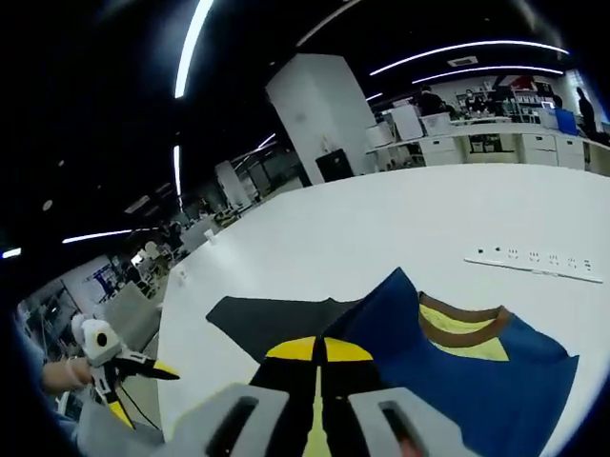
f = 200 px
Give me the depth of the brown collar @ [458, 327]. Answer: approximately 0.17m
Is the surface at [374, 164] more in the foreground than the surface at [258, 268]? Answer yes or no. Answer: no
Say whether the surface at [306, 129] is located less than 5m from the camera that shot this. Answer yes or no. Answer: yes
Identify the one closer to the camera: the surface at [323, 198] or the surface at [335, 71]. Answer: the surface at [323, 198]
Depth comparison between the surface at [401, 161] and the surface at [420, 179]: which is farther? Answer: the surface at [401, 161]
